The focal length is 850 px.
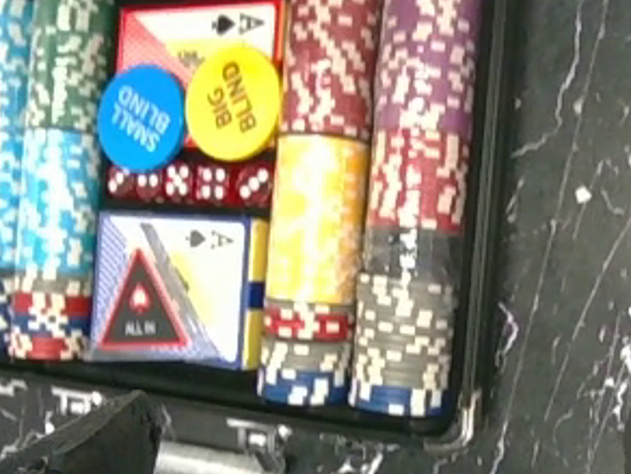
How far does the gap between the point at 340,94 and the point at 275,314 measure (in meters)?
0.093

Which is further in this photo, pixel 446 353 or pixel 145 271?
pixel 145 271

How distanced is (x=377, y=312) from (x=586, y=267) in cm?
8.8

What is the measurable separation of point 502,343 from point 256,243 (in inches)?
4.49

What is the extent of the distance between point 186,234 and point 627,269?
0.193m

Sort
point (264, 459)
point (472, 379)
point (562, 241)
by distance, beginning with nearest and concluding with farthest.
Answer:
point (472, 379)
point (562, 241)
point (264, 459)

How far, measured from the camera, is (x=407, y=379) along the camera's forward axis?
32.1 centimetres

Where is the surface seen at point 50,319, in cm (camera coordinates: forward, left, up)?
(41.3, 12.5, -4.0)

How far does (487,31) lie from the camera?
337mm

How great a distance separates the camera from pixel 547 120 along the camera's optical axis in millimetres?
349

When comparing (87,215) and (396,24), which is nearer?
(396,24)

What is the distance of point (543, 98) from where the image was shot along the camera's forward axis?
13.79 inches

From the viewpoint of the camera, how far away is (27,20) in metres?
0.442

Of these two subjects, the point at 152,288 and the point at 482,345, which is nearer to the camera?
the point at 482,345

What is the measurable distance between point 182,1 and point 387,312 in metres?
0.184

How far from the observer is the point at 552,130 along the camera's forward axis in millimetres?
348

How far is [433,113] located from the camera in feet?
1.067

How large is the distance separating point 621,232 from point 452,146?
77mm

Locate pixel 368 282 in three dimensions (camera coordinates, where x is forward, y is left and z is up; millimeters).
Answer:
(330, -21, -18)

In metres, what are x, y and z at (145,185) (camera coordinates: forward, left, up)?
(0.412, 0.079, 0.024)

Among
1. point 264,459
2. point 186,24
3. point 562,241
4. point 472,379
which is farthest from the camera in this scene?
point 186,24

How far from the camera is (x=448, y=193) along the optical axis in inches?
12.79

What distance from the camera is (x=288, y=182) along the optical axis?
0.352 m
